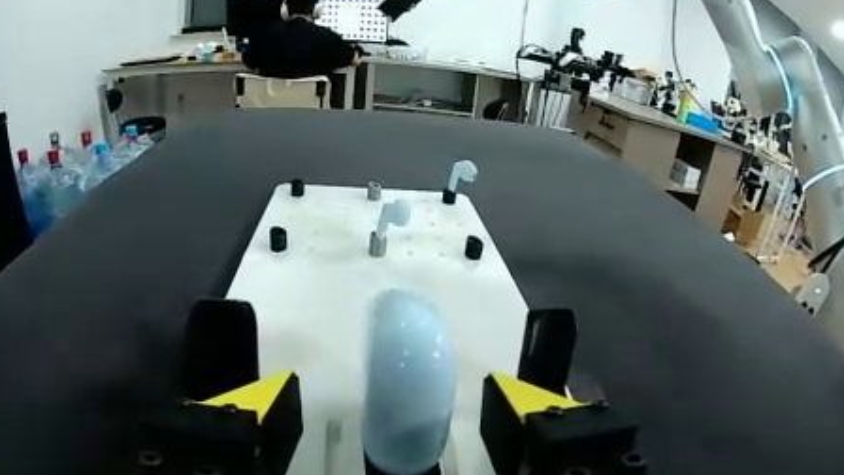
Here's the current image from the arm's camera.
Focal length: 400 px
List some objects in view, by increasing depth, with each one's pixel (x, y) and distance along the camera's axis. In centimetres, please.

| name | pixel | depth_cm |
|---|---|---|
| plastic water bottle | [64, 191] | 120.1 |
| plastic water bottle | [100, 166] | 124.9 |
| plastic water bottle | [83, 159] | 131.7 |
| plastic water bottle | [130, 147] | 141.6 |

